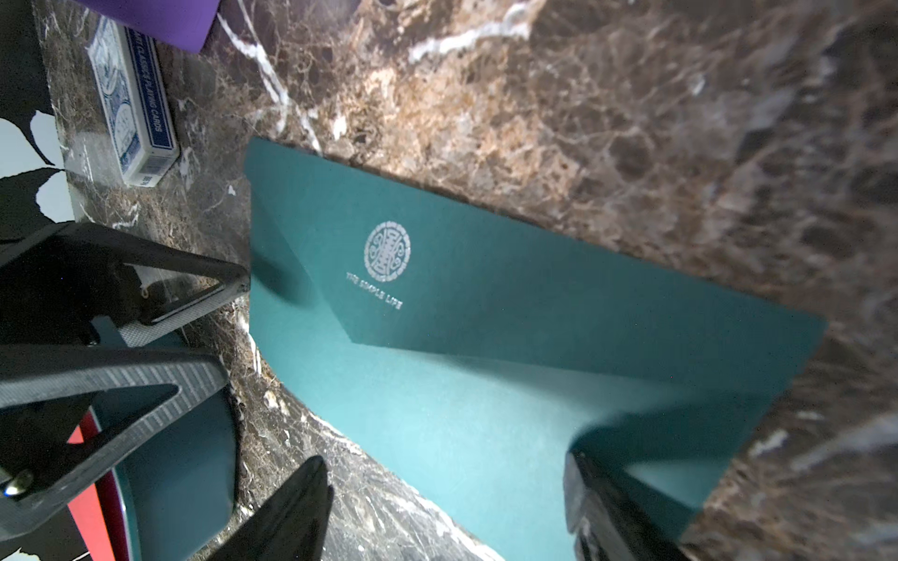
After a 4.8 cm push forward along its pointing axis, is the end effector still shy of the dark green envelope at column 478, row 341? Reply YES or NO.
NO.
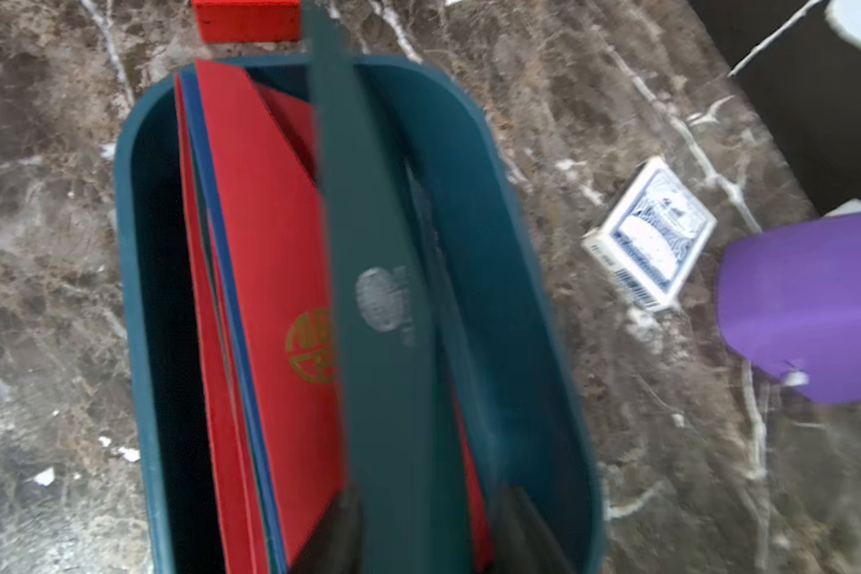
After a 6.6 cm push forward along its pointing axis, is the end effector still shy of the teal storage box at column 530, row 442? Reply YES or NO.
YES.
